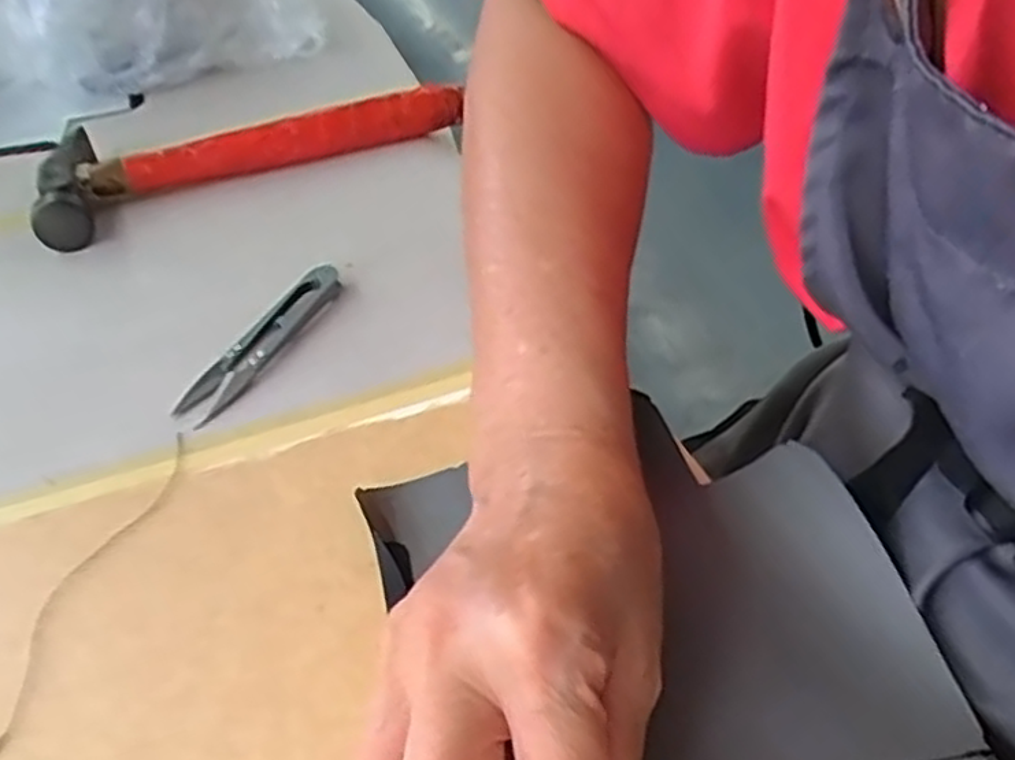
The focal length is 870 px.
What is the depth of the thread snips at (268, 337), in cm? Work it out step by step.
Endpoints: (176, 419), (335, 267)
Physical size ~ 9.9 cm
Size in pixels = sqrt((335 - 176)**2 + (419 - 267)**2) = 220 px
Distance from the camera = focal length * physical size / size in pixels = 870 * 9.9 / 220 = 39.1 cm
